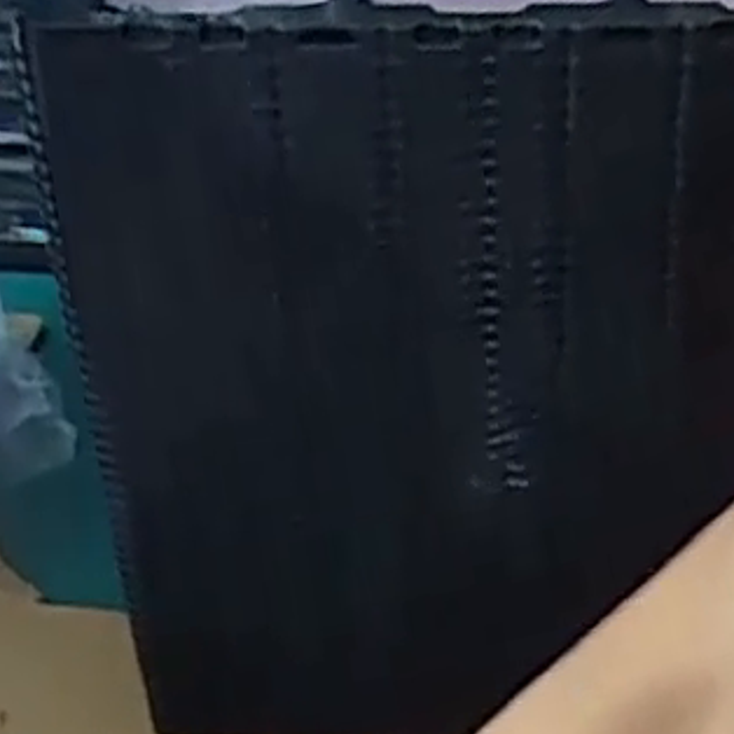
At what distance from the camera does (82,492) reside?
3.005 feet

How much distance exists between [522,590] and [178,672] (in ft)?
0.558

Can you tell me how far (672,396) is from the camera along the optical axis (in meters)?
0.659

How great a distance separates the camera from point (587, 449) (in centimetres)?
67.5

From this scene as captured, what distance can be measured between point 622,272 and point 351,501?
0.173 m

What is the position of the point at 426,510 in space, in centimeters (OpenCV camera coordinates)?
(2.8, 6.7, 69.2)

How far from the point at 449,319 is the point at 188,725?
10.00 inches

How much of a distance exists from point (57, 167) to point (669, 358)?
268 mm

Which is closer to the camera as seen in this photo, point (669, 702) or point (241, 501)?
point (669, 702)

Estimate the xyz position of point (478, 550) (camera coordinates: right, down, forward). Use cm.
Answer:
(5.3, 8.8, 70.5)

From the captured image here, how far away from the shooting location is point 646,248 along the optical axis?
0.595 metres

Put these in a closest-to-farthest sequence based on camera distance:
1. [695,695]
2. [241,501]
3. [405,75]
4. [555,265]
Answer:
[695,695]
[405,75]
[555,265]
[241,501]

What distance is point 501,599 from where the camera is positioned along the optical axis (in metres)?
0.720

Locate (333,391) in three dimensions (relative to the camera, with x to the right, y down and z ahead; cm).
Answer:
(-1.4, 1.1, 65.2)

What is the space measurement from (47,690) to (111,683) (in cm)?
3.4

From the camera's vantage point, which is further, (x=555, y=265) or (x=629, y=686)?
(x=555, y=265)

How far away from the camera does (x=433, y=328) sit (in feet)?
2.064

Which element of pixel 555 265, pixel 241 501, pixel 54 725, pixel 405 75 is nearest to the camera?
pixel 405 75

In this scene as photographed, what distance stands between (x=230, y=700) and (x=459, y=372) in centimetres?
20.9

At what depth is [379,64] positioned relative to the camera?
53.0cm

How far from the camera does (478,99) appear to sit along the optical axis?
54.1cm

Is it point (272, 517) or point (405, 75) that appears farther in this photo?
point (272, 517)

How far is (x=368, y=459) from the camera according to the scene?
676 mm
